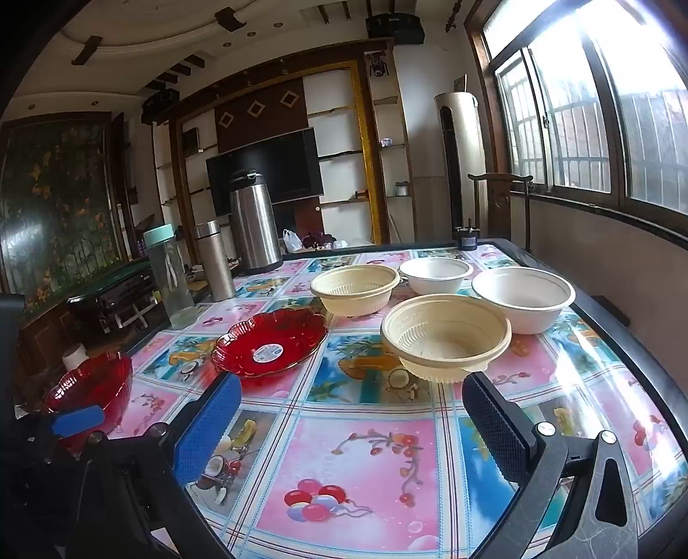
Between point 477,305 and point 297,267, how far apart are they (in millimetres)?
529

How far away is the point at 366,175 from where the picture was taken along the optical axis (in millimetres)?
2279

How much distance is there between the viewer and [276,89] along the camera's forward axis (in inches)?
79.21

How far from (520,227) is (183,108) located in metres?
3.57

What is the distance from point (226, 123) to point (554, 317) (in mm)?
3150

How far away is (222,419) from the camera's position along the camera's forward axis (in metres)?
0.09

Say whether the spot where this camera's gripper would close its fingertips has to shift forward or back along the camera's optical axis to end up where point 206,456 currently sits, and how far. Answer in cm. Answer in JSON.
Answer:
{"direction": "back", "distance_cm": 6.0}

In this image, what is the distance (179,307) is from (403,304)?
1.392 feet

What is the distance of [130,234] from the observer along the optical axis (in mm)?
2522

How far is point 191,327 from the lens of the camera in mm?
456

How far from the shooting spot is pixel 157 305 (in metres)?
1.50

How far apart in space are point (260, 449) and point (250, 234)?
0.63 metres

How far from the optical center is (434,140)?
2.03 metres

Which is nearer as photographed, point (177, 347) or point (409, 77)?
point (177, 347)

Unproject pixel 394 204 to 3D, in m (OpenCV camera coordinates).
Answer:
(0.406, -0.851, 2.337)

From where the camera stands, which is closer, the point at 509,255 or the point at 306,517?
the point at 306,517

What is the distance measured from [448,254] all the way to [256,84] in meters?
2.70

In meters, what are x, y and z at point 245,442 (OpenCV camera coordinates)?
(-0.098, 0.135, 0.205)

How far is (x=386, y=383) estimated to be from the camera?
0.871 ft

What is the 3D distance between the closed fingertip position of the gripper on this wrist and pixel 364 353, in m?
0.19

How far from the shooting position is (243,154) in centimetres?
223.1

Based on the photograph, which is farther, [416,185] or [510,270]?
[416,185]

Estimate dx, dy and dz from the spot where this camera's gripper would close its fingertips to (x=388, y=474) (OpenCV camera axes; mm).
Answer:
(27, 98, 37)

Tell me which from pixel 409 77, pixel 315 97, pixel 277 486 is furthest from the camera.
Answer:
pixel 315 97

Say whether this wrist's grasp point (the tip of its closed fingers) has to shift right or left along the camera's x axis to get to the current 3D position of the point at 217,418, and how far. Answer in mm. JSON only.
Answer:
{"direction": "left", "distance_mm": 51}

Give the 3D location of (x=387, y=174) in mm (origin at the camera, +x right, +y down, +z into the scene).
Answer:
(334, -1112, 2235)

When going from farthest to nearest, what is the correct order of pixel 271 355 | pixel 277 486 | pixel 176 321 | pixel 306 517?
pixel 176 321 > pixel 271 355 > pixel 277 486 > pixel 306 517
